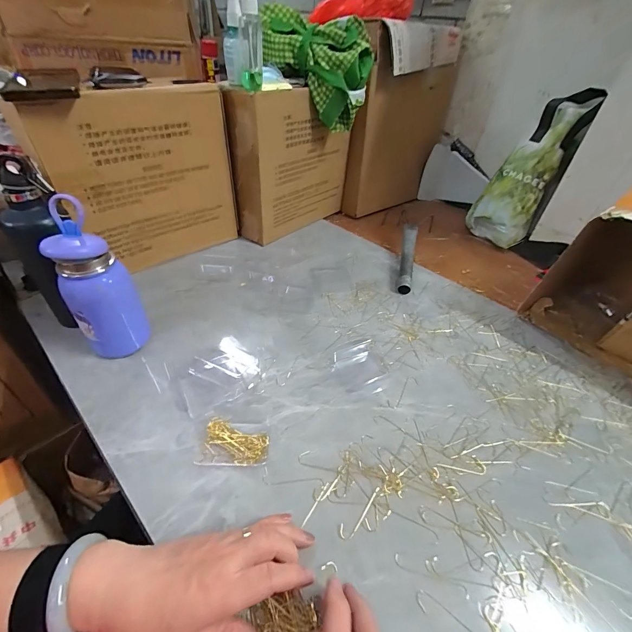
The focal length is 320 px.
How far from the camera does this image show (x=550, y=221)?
2.443ft

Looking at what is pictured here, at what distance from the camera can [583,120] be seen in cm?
63.6

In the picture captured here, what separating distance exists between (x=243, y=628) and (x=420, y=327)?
42.7 cm

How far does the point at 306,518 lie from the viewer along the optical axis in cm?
30.8

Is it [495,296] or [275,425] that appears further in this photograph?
[495,296]

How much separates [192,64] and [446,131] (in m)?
0.68

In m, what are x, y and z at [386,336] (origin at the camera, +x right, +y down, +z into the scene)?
(0.111, 0.032, 0.510)

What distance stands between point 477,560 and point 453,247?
649 mm

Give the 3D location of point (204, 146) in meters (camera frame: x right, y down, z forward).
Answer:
(-0.197, -0.298, 0.570)

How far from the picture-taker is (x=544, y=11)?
2.273ft

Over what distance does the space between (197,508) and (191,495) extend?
0.01 metres

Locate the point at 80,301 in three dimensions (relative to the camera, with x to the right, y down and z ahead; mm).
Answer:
(-278, -17, 382)

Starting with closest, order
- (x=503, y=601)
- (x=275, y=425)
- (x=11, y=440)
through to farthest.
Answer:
(x=503, y=601)
(x=275, y=425)
(x=11, y=440)

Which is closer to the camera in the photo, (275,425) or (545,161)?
(275,425)

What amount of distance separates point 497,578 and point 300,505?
0.606 feet

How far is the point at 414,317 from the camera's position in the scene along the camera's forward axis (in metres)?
0.55

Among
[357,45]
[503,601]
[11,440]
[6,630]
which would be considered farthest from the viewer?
[11,440]

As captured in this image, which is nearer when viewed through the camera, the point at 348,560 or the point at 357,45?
the point at 348,560

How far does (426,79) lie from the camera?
783 millimetres

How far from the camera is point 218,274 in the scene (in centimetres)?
60.7

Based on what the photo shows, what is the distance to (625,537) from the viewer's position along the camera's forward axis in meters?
0.32

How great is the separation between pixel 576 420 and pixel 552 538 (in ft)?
0.55

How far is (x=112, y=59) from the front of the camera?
628mm
